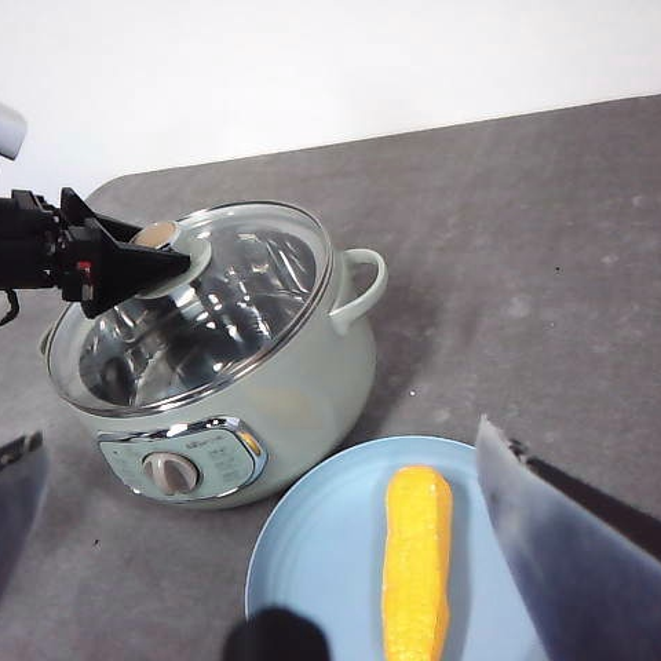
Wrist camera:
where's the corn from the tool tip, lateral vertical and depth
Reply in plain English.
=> Move the gripper 9 cm right, 18 cm down and 18 cm forward.
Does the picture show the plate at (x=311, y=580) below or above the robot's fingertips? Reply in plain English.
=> In the picture, the plate at (x=311, y=580) is below the robot's fingertips.
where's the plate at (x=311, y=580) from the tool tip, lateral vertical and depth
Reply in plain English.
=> Move the gripper 3 cm right, 23 cm down and 21 cm forward.
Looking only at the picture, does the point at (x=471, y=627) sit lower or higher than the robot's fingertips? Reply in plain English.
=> In the picture, the point at (x=471, y=627) appears lower than the robot's fingertips.
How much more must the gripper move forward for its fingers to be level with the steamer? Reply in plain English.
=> The steamer: 25 cm.
